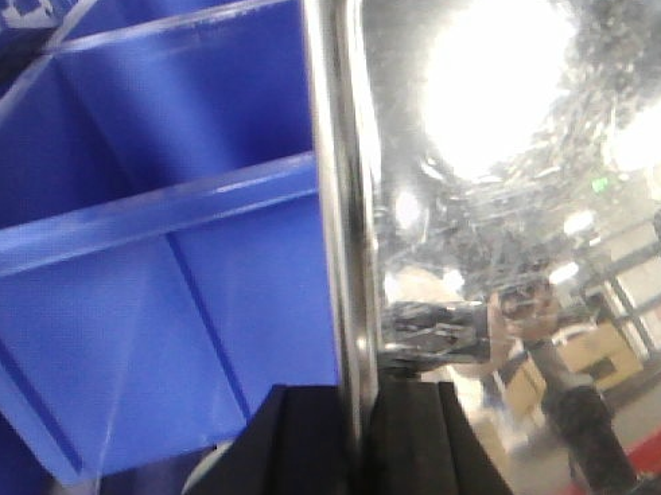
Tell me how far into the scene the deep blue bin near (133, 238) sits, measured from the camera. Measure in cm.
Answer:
31
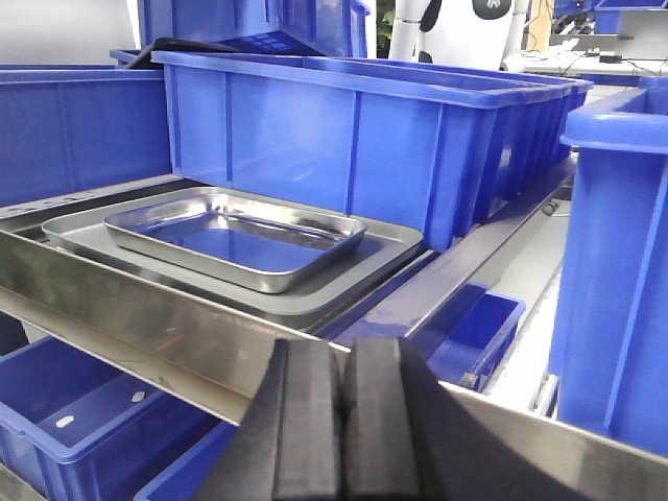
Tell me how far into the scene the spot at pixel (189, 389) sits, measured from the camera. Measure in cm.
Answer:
39
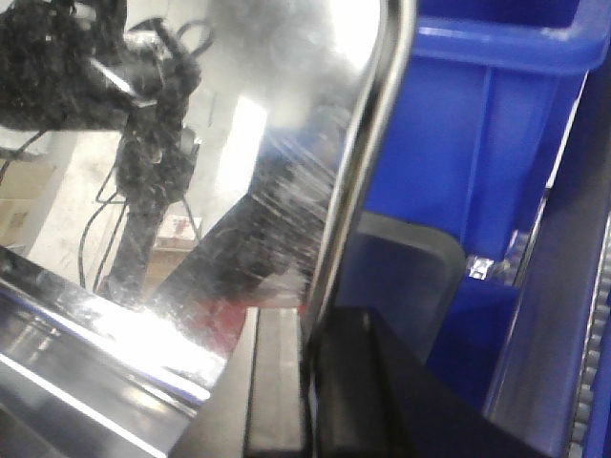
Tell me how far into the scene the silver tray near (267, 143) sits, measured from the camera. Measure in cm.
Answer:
17
